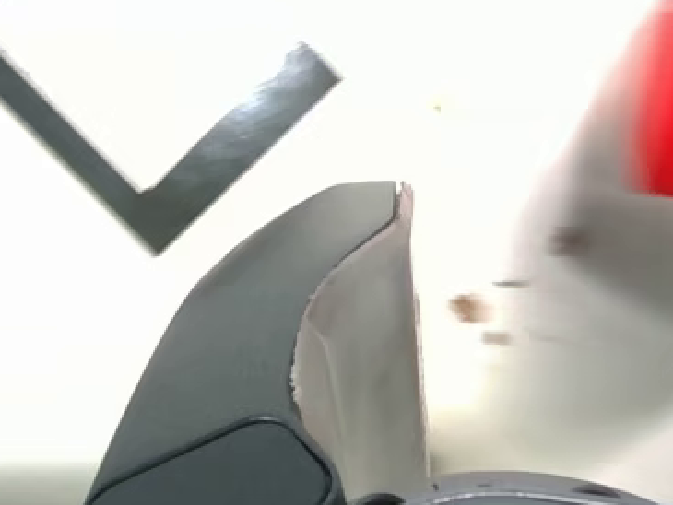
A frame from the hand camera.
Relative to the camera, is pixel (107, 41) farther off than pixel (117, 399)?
No.
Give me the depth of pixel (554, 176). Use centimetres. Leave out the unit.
20.1
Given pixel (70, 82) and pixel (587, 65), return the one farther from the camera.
pixel (70, 82)
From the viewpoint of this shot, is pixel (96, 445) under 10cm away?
No.
